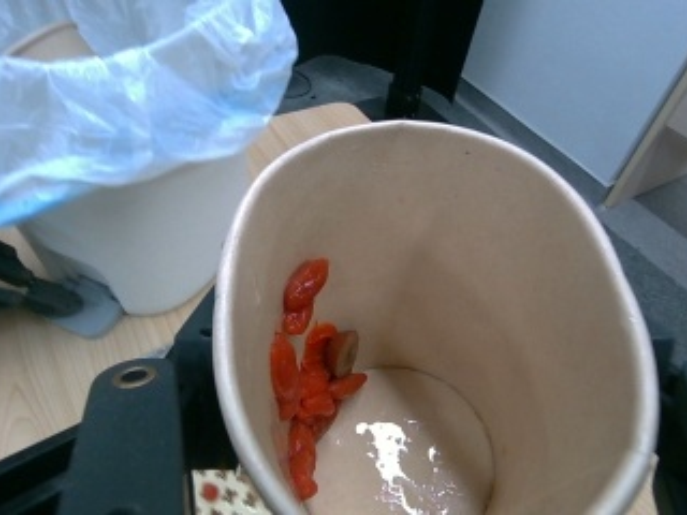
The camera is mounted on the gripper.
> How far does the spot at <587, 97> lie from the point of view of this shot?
56.9 inches.
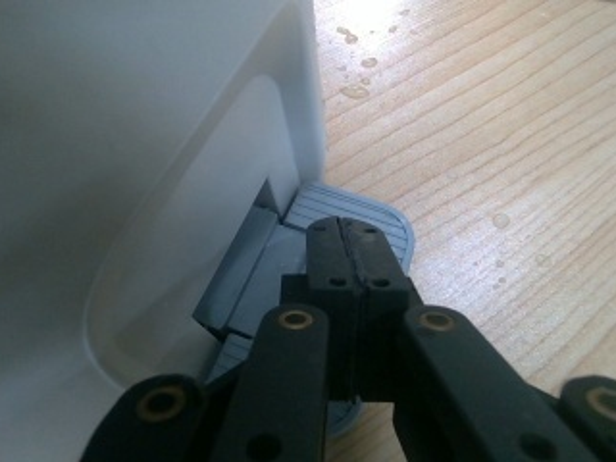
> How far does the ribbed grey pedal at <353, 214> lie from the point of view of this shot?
4.3 inches.
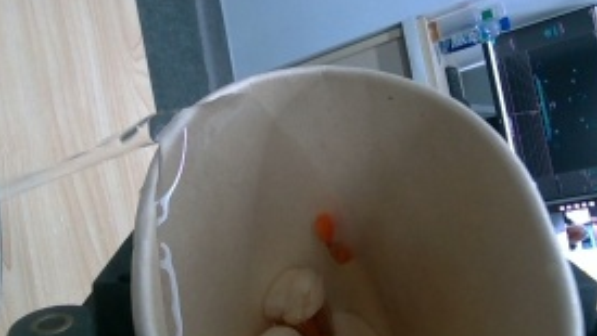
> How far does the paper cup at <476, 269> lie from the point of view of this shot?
3.6 inches.
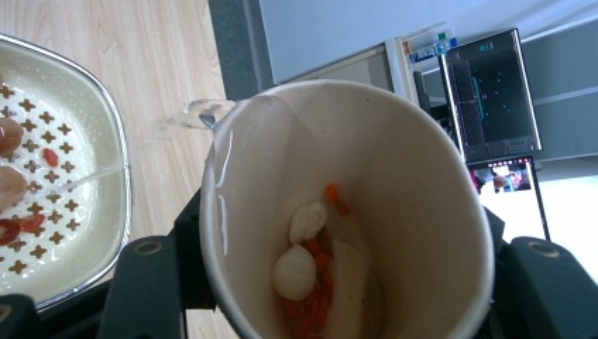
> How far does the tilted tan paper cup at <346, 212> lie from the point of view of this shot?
5.3 inches.
